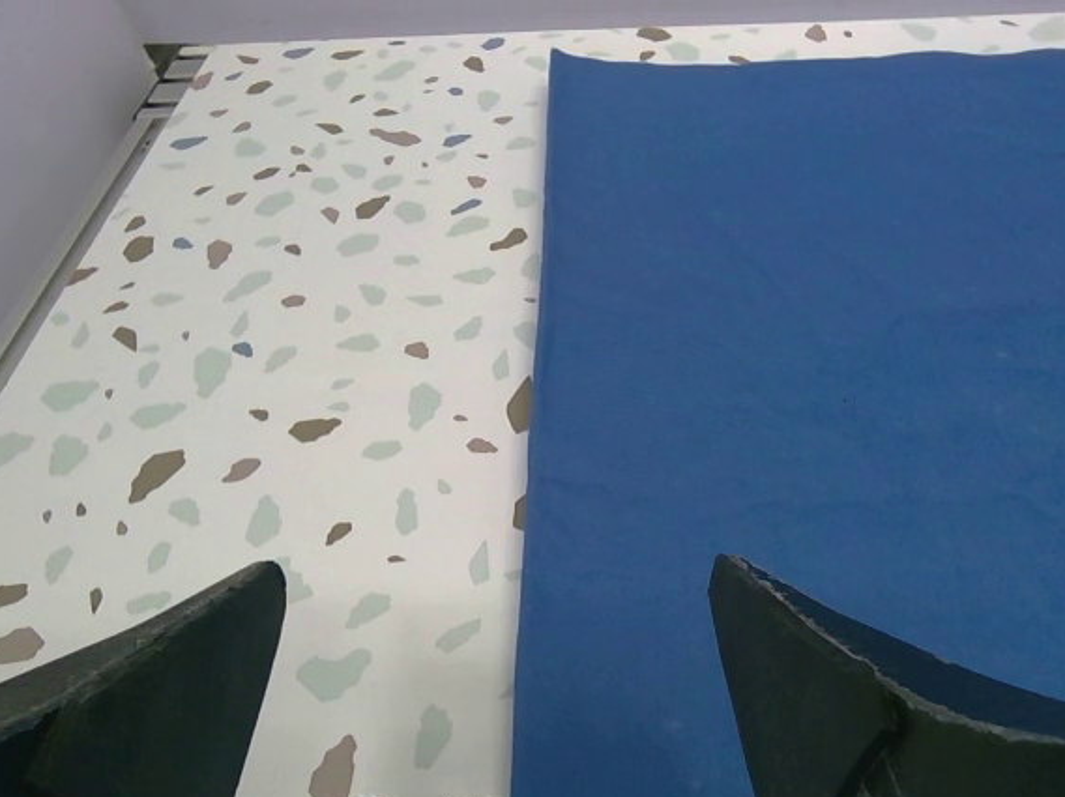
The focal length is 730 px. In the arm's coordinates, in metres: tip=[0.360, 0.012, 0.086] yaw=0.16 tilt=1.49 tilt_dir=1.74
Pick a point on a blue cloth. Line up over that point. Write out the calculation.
Blue cloth: at (833, 337)
Going straight down, the gripper lands at: (530, 696)
Offset right in the image ~ 0.117 m
Offset up in the image ~ 0.132 m
Image right, in the arm's axes = (cos(yaw), sin(yaw)) = (cos(0.16), sin(0.16)) = (0.987, 0.159)
Image up, in the arm's axes = (-sin(yaw), cos(yaw)) = (-0.159, 0.987)
Move = offset right * image right + offset up * image up = 0.117 * (0.987, 0.159) + 0.132 * (-0.159, 0.987) = (0.094, 0.149) m
Goal = tip + move = (0.360, 0.012) + (0.094, 0.149) = (0.454, 0.161) m
Distance to move = sqrt(0.094**2 + 0.149**2) = 0.176 m
Lined up to begin with (within 0.02 m)? 0.176 >= 0.02, so no
